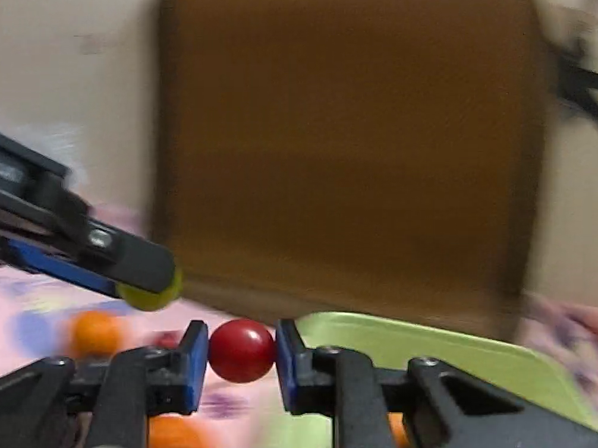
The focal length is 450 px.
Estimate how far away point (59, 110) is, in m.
0.501
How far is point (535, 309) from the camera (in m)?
0.329
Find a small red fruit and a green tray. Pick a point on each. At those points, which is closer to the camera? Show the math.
Small red fruit: pixel (242, 350), depth ≈ 13.4 cm
Green tray: pixel (428, 344), depth ≈ 25.2 cm
Compare the depths: 13.4 < 25.2
Closer to the camera: small red fruit
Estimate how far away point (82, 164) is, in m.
0.500
